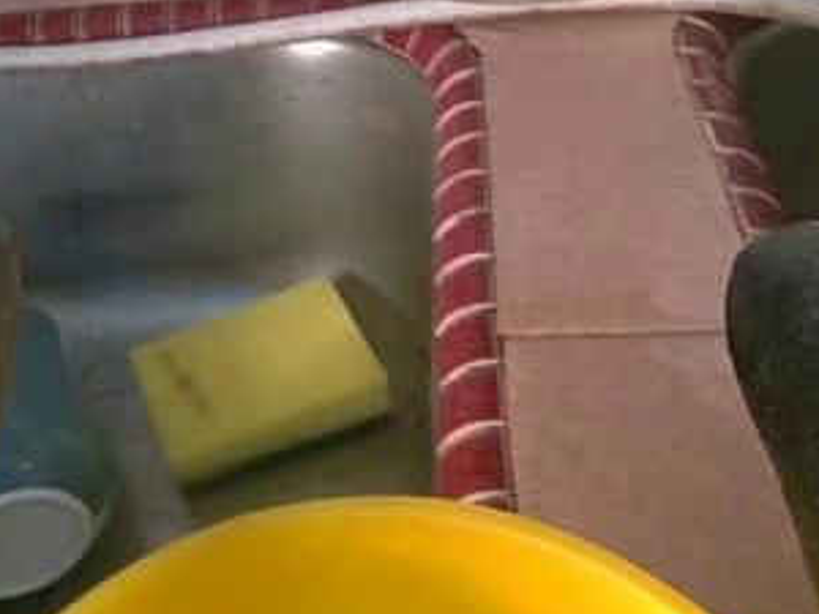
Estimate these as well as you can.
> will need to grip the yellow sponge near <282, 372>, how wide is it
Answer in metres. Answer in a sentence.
For the yellow sponge near <282, 372>, the width is 0.090 m.
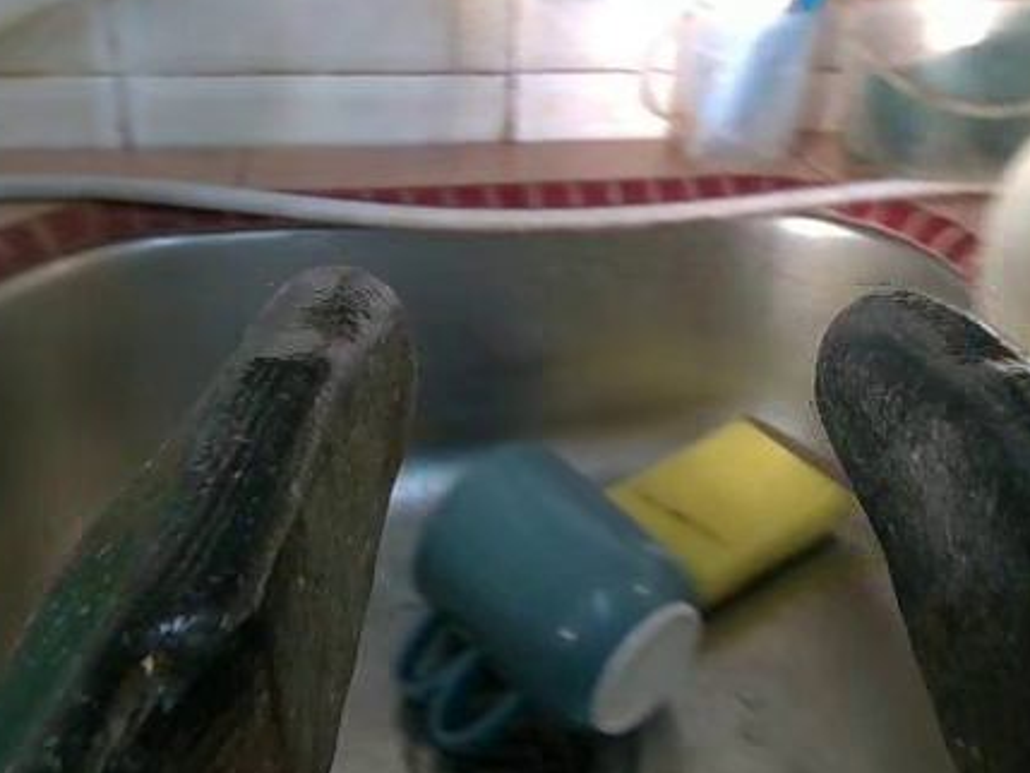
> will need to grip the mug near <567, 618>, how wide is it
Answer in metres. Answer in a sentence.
For the mug near <567, 618>, the width is 0.107 m.
